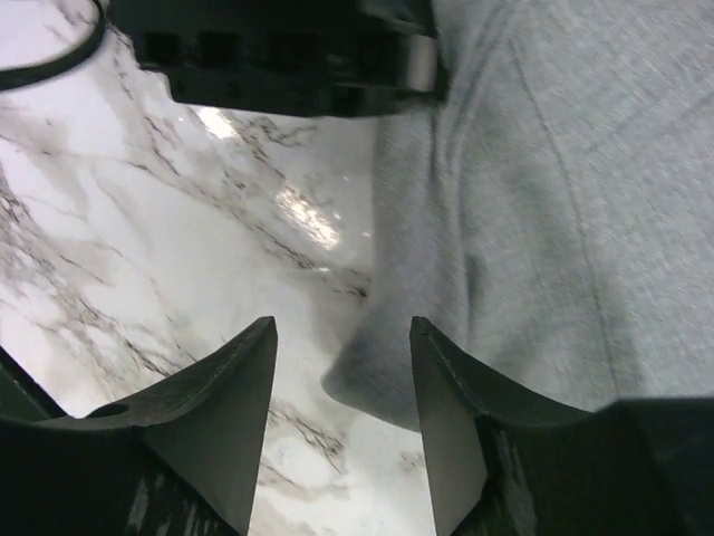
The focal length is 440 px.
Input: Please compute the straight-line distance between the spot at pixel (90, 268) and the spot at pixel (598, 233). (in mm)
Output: 241
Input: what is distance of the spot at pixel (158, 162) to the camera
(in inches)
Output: 8.0
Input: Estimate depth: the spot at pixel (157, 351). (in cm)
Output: 22.9
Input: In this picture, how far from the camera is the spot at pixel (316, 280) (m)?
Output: 0.202
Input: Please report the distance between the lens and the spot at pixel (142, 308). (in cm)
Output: 22.4
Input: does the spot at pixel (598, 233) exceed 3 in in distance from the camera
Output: yes
